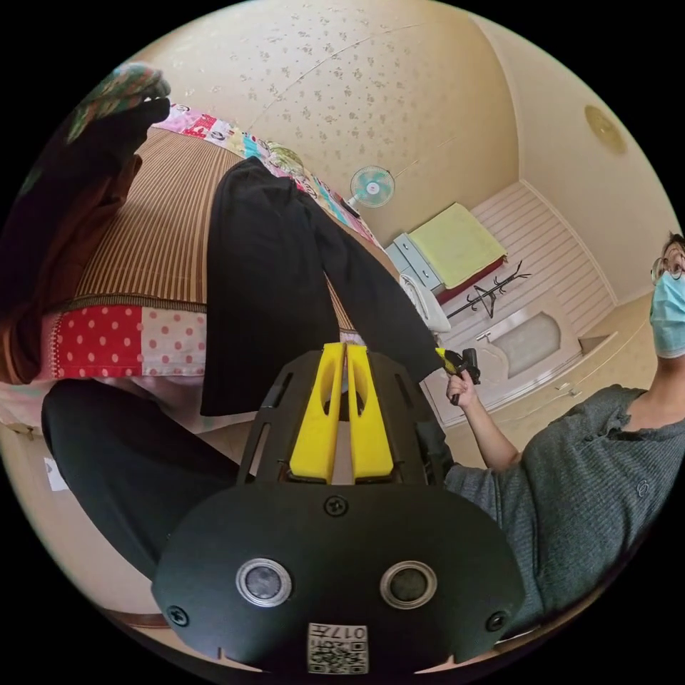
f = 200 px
What's the camera depth reading for the point at x=259, y=342?
=> about 30cm
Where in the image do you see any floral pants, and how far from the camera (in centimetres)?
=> I don't see the floral pants anywhere in the frame.
So how far away from us is the black pants @ x=267, y=278 in this picture?
=> about 36cm
